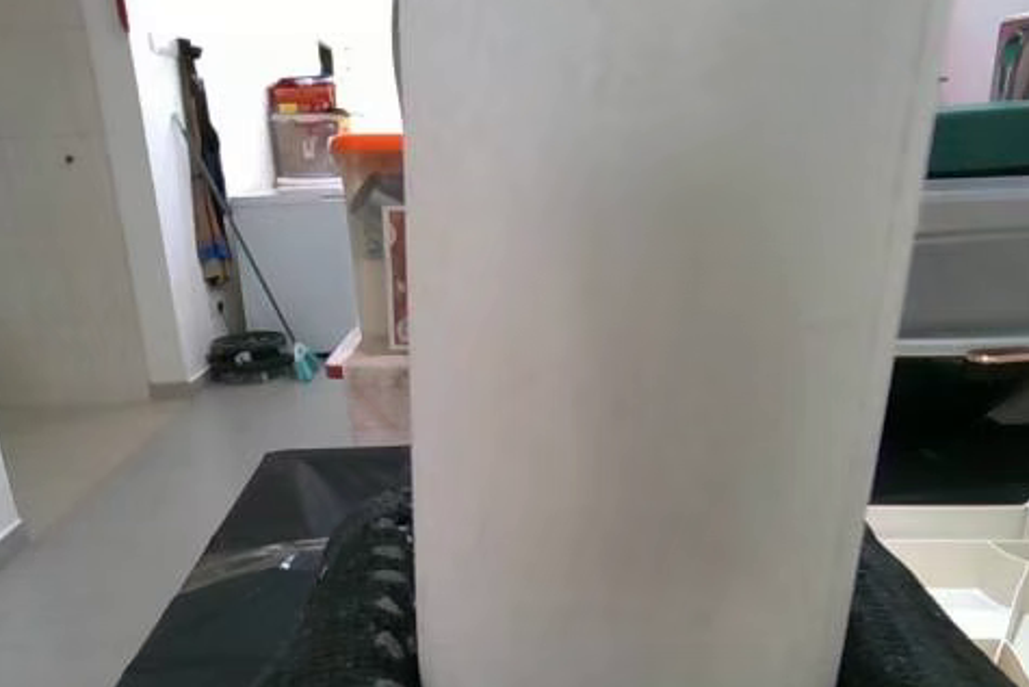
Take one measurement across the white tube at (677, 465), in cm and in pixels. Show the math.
Real size ≈ 3.1 cm
Endpoints: (414, 465), (869, 465)
Size in pixels = 869 − 414 = 455 px
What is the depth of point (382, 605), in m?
0.07
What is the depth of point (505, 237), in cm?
5.5
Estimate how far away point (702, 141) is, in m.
0.05
